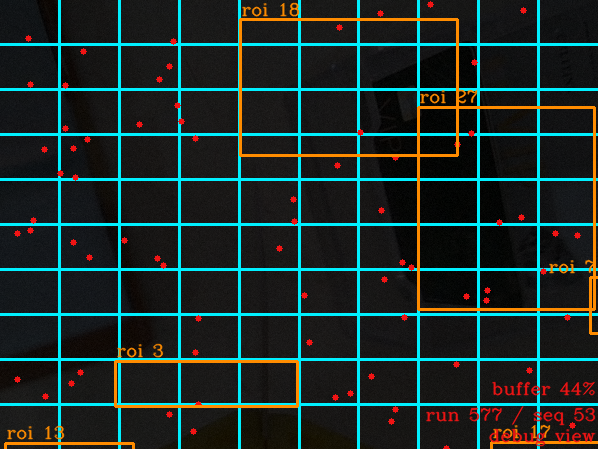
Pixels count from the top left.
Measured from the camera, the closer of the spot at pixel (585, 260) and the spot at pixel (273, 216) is the spot at pixel (585, 260).
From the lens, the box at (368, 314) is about 214 mm away.
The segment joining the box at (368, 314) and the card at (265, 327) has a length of 44 mm.
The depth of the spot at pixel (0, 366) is 180 mm.
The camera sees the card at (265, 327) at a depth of 207 mm.
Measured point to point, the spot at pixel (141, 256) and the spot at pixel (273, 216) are 55 mm apart.
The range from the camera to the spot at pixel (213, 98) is 199 mm.
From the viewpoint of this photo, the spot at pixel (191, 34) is 197 mm away.
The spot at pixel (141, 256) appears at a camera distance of 197 mm.
